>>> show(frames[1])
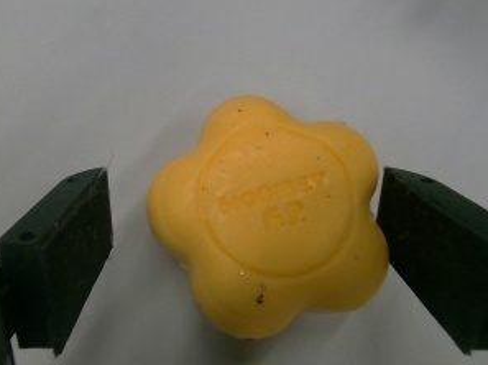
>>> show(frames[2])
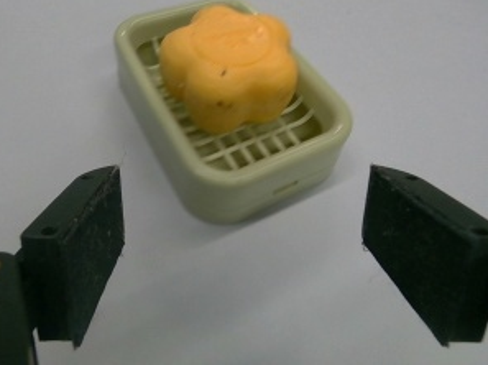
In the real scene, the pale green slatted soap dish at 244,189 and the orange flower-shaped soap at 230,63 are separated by 2 in, point to point.
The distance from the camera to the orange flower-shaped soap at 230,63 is 6 in.
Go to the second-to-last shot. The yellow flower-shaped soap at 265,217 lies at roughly 3 in from the camera.
